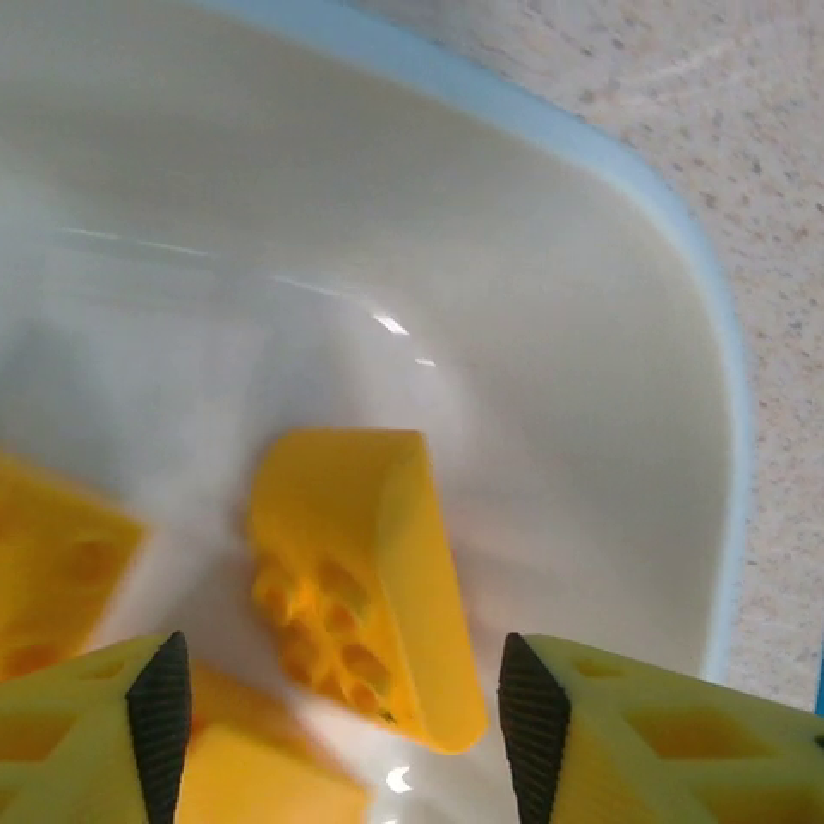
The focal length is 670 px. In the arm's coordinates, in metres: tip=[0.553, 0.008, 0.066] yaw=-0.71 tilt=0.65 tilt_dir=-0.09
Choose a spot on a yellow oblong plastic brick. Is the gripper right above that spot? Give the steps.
Yellow oblong plastic brick: at (359, 582)
Where the gripper would land: (223, 578)
Gap right in the picture ~ 0.011 m
Gap up in the picture ~ 0.006 m
Picture right, in the arm's axes = (cos(yaw), sin(yaw)) = (cos(-0.71), sin(-0.71)) = (0.758, -0.652)
Picture up, in the arm's axes = (-sin(yaw), cos(yaw)) = (0.652, 0.758)
Move = gap right * picture right + gap up * picture up = 0.011 * (0.758, -0.652) + 0.006 * (0.652, 0.758) = (0.012, -0.003) m
New position = tip + move = (0.553, 0.008) + (0.012, -0.003) = (0.565, 0.005) m
Distance to move = sqrt(0.012**2 + (-0.003)**2) = 0.012 m
Lined up (within 0.02 m)? 0.012 < 0.02, so yes
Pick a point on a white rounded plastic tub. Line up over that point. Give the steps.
White rounded plastic tub: at (677, 344)
Where the gripper would land: (223, 578)
Gap right in the picture ~ 0.054 m
Gap up in the picture ~ 0.044 m
Picture right, in the arm's axes = (cos(yaw), sin(yaw)) = (cos(-0.71), sin(-0.71)) = (0.758, -0.652)
Picture up, in the arm's axes = (-sin(yaw), cos(yaw)) = (0.652, 0.758)
Move = gap right * picture right + gap up * picture up = 0.054 * (0.758, -0.652) + 0.044 * (0.652, 0.758) = (0.070, -0.002) m
New position = tip + move = (0.553, 0.008) + (0.070, -0.002) = (0.623, 0.006) m
Distance to move = sqrt(0.070**2 + (-0.002)**2) = 0.070 m
Lined up before moving (within 0.02 m)? 0.070 >= 0.02, so no
